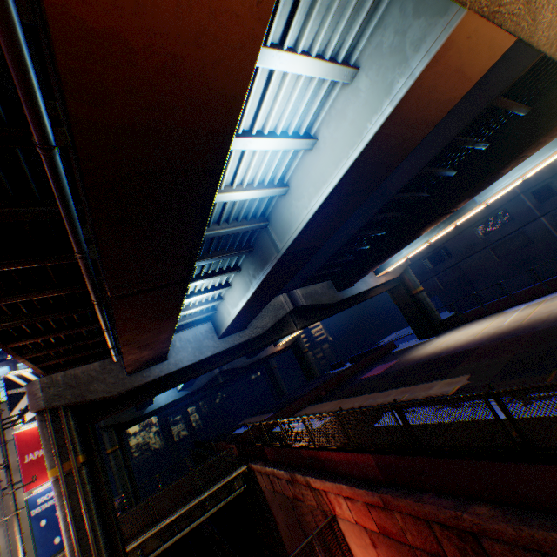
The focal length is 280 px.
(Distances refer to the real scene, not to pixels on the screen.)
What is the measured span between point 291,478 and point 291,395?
1131 inches

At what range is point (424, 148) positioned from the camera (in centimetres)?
1245

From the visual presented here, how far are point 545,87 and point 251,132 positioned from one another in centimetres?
1327

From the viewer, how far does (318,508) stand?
1151 cm

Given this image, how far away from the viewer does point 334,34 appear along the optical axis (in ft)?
17.4

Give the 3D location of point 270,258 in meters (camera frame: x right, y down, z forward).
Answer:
(-0.32, -0.78, 10.63)

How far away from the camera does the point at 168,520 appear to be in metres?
15.3

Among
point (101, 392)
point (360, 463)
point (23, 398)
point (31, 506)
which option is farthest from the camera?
point (23, 398)

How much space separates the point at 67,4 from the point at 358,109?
5389mm

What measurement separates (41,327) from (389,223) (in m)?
19.0

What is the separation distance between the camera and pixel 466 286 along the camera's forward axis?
130 feet

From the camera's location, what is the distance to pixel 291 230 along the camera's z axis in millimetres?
9125

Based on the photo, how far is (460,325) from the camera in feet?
87.5

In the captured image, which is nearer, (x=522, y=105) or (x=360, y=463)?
(x=360, y=463)

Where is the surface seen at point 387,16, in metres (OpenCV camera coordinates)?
(2.04, -4.88, 5.20)

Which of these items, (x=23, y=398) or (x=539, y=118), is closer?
(x=539, y=118)

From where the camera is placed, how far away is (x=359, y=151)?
6.39 metres

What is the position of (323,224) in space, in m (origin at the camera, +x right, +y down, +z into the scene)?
(1.49, -1.77, 9.23)

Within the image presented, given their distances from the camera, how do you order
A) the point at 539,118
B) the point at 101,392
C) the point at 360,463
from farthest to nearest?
1. the point at 101,392
2. the point at 539,118
3. the point at 360,463

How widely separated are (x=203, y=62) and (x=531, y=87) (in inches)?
559

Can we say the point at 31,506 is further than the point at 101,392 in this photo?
Yes

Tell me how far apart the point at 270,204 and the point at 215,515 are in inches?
1379

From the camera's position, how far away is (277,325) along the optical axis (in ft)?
72.3
